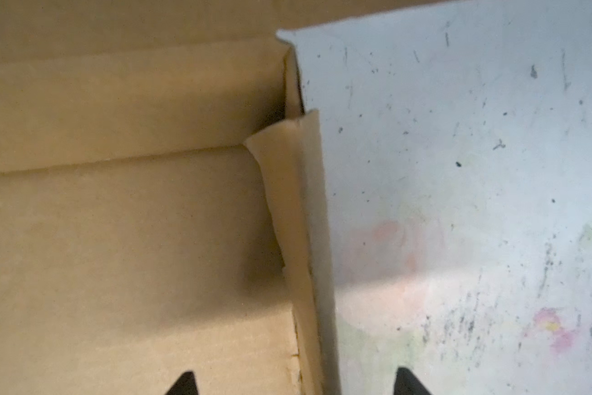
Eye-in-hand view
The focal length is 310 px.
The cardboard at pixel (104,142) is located 4.0 inches from the end effector's fingertips.
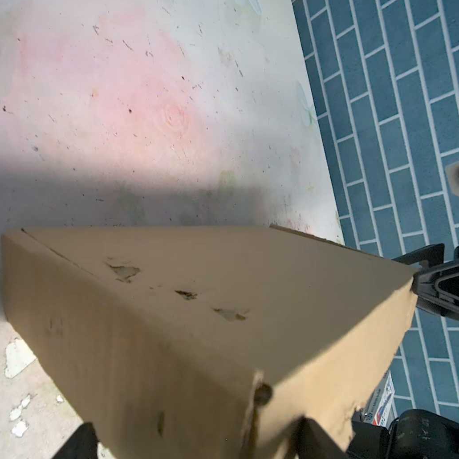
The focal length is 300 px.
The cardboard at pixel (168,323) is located 1.4 inches from the end effector's fingertips.
